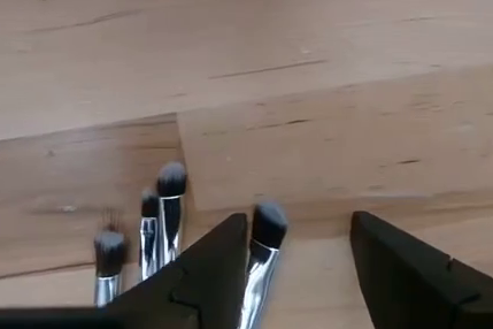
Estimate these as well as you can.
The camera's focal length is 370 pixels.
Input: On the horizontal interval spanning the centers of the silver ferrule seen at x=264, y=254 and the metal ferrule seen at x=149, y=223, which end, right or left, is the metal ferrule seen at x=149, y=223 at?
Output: Left
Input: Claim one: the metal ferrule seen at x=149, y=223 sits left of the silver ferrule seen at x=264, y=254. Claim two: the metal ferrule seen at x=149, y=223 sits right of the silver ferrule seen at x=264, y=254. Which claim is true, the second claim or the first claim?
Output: The first claim
